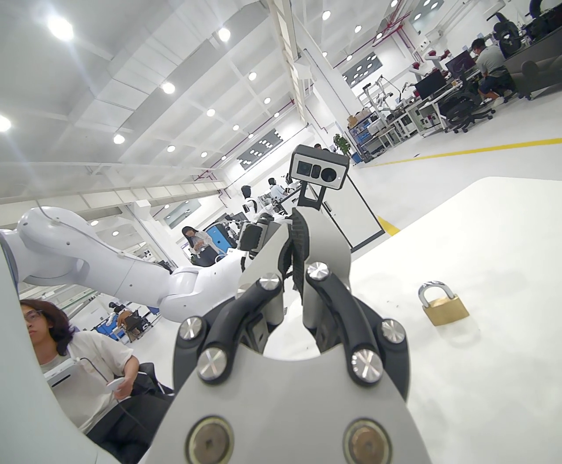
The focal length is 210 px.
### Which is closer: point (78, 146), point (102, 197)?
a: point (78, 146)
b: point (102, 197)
a

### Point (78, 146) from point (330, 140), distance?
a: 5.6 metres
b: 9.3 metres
a

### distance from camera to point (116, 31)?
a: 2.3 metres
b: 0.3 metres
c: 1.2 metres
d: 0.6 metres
a

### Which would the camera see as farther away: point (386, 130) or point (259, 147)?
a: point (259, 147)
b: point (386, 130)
a

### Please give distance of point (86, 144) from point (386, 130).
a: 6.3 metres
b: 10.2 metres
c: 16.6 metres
a

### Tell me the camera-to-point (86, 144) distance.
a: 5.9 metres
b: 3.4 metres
b

